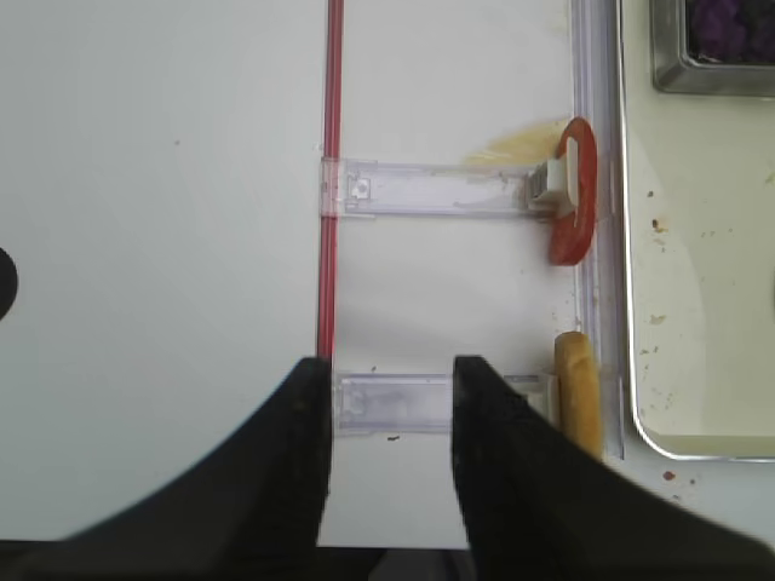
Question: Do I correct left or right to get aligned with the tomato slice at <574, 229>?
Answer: right

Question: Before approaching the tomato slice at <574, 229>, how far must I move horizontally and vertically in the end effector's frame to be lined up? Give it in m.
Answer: 0.108m to the right; 0.037m down

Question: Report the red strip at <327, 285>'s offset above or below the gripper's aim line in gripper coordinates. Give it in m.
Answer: 0.081m down

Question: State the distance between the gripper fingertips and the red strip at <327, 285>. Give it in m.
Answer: 0.258m

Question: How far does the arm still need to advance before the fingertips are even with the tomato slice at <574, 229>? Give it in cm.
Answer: 22.1cm

